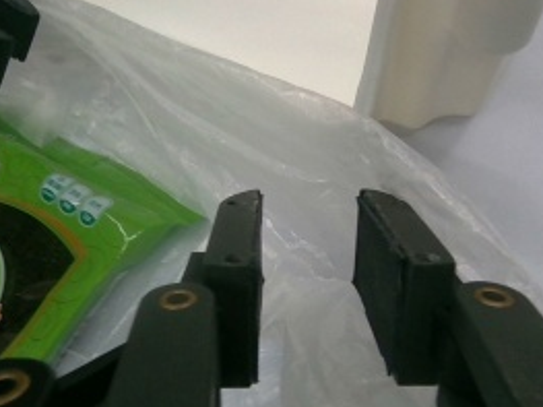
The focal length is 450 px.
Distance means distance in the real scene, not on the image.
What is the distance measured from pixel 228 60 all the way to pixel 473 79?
103mm

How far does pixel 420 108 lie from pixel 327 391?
3.80 inches

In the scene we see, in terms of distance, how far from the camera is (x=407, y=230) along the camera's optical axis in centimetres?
8.3

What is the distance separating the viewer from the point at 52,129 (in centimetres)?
19.2

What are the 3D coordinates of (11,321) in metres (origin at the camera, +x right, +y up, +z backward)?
(-0.081, -0.037, -0.141)

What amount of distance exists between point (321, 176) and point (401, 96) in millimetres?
37

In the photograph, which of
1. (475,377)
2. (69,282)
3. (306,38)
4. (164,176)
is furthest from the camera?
(306,38)

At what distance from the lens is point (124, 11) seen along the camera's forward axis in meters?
0.238

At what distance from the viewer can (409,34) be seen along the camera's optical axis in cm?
11.8

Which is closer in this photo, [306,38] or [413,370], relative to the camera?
[413,370]

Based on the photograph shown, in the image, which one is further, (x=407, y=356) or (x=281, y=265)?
(x=281, y=265)

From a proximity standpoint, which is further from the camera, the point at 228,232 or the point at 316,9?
the point at 316,9

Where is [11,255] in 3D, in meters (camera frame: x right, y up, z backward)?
(-0.088, -0.018, -0.153)

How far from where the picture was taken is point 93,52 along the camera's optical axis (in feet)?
0.677

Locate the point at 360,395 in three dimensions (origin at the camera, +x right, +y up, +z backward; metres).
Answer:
(0.022, -0.047, -0.108)

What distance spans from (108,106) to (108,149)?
0.022m

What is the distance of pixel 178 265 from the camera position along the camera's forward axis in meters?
0.156

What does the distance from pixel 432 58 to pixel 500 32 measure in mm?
23

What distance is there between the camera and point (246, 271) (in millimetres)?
73

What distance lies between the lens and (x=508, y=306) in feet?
0.217

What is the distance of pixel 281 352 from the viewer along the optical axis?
0.125 meters

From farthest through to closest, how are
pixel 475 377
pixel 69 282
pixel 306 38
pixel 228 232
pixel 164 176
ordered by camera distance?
pixel 306 38 → pixel 164 176 → pixel 69 282 → pixel 228 232 → pixel 475 377

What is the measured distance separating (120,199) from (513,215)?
0.132 meters
